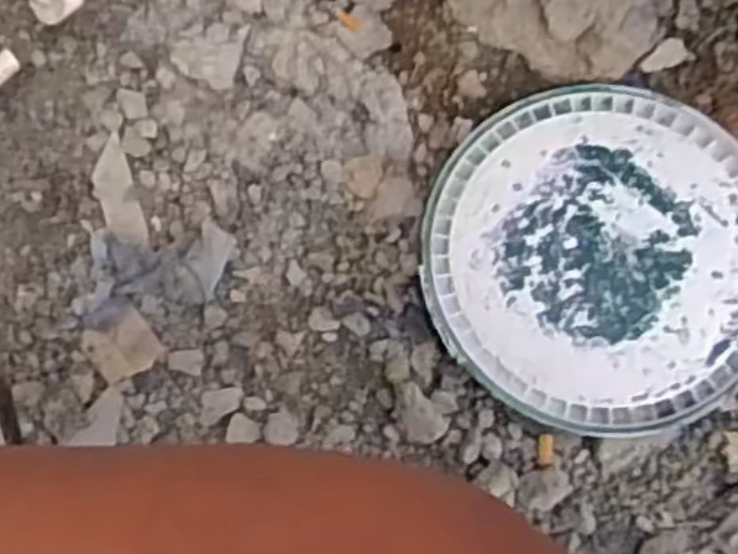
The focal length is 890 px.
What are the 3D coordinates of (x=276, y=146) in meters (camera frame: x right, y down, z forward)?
(-0.089, -0.124, 0.831)

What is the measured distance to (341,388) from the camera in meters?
0.788

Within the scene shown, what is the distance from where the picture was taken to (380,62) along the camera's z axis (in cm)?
81.3

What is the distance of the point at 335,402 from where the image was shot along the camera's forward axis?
2.577ft

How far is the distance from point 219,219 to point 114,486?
2.129 feet

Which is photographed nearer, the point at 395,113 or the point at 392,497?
the point at 392,497

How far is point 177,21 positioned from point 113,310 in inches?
11.47

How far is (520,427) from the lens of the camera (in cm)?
79.1

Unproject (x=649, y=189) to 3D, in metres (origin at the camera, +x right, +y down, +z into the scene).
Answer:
(0.238, -0.077, 0.801)

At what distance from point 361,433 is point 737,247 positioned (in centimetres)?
35.2

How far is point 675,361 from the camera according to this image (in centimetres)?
78.0

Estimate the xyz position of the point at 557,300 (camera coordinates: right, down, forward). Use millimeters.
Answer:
(157, 19, 786)

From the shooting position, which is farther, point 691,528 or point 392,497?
point 691,528

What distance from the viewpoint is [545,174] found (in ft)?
2.637

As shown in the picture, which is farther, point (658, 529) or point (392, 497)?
point (658, 529)

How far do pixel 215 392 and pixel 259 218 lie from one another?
0.164 m

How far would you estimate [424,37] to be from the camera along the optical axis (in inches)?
32.48

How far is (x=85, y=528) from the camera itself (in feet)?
0.554

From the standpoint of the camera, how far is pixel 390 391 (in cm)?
77.7

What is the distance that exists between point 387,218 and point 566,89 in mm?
204

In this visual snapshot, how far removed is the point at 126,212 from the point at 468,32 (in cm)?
36.0
